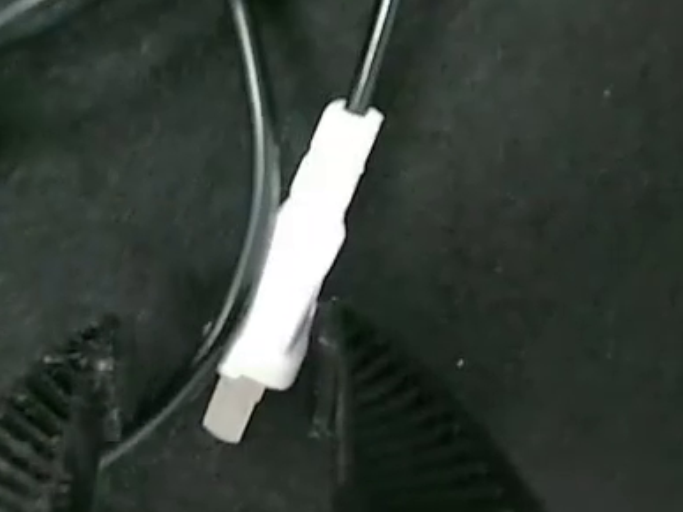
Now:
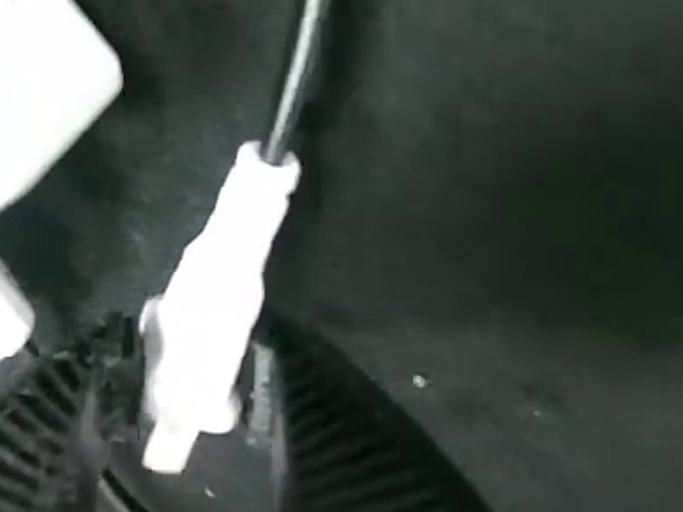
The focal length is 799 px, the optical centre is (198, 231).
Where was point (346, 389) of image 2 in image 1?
on the gripper
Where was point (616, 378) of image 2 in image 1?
out of view
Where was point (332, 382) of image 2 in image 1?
on the gripper
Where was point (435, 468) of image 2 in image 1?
on the gripper
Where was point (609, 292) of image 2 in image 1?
out of view
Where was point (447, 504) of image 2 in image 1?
on the gripper
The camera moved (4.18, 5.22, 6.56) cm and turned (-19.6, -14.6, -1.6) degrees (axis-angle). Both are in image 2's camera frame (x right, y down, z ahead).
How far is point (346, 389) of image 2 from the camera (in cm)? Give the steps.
Same point in image 1: it moves with the camera, so can't triangulate
Depth ≈ 10.8 cm
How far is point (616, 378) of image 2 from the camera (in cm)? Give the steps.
Same point in image 1: out of view, so can't triangulate
Depth ≈ 12.5 cm
